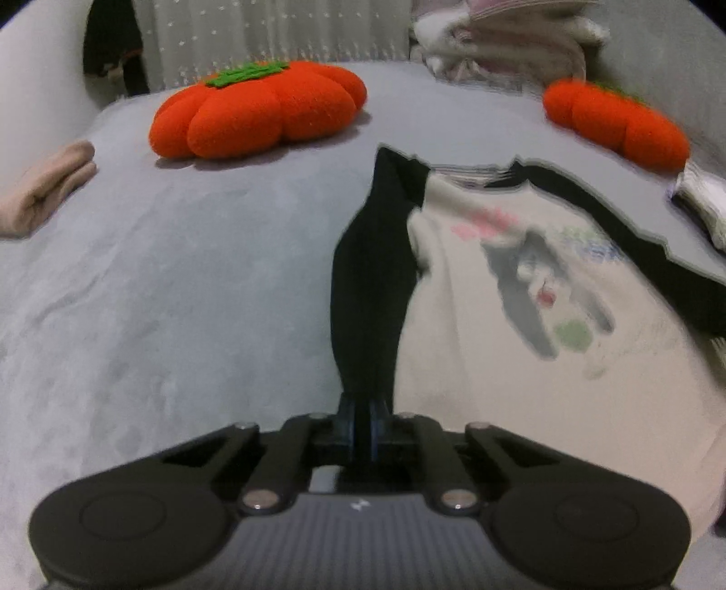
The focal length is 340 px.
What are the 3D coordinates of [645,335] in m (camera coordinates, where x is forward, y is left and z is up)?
(0.212, -0.242, -0.013)

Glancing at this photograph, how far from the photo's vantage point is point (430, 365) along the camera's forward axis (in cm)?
18.6

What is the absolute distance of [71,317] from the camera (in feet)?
0.764

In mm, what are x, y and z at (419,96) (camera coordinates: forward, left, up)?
(672, -141, 530)

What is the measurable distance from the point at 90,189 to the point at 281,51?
1998 mm

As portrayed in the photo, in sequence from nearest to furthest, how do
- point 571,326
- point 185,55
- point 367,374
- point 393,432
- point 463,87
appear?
point 393,432
point 367,374
point 571,326
point 463,87
point 185,55

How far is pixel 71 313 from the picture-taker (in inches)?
9.34

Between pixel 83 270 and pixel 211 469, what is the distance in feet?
1.160

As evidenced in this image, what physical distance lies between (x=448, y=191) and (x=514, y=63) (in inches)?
34.68

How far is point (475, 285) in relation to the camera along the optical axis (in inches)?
9.85

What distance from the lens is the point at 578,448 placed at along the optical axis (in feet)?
0.530

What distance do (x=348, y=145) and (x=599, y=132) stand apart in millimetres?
520

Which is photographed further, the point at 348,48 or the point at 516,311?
the point at 348,48

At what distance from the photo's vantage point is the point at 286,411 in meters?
0.185

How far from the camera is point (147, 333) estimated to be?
22.2cm

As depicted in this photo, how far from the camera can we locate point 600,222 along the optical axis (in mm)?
320

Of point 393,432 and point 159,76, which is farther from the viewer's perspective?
point 159,76

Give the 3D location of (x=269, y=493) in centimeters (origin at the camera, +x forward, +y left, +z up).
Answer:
(6.1, 1.8, -3.5)

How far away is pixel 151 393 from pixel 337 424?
15.7 cm

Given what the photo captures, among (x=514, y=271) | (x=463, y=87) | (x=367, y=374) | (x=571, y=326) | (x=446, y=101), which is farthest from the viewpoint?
(x=463, y=87)

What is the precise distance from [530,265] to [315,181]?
248 mm

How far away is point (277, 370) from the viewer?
0.204 metres

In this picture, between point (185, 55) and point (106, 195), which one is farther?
point (185, 55)
